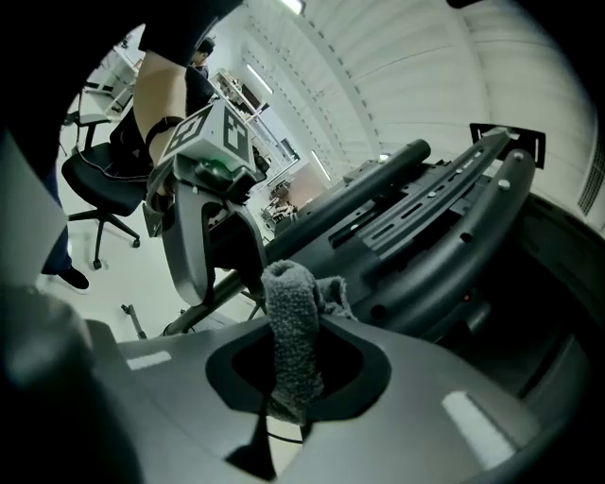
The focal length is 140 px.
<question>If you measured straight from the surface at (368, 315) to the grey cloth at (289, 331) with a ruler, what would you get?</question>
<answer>The surface at (368, 315) and the grey cloth at (289, 331) are 148mm apart.</answer>
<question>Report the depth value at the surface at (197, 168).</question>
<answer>The depth of the surface at (197, 168) is 101mm.</answer>
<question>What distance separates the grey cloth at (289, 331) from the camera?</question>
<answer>The camera sees the grey cloth at (289, 331) at a depth of 75mm.</answer>
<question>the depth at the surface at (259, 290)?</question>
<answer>From the look of it, the surface at (259, 290) is 144mm from the camera.</answer>
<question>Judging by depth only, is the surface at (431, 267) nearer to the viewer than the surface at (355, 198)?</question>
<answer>Yep.</answer>
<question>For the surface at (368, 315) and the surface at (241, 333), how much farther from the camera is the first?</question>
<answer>The surface at (368, 315) is more remote from the camera than the surface at (241, 333) by 111mm.</answer>
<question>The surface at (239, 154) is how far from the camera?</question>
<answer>The photo places the surface at (239, 154) at a depth of 134mm.</answer>
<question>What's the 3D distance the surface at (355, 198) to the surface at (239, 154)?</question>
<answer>The distance of the surface at (355, 198) from the surface at (239, 154) is about 202mm.</answer>
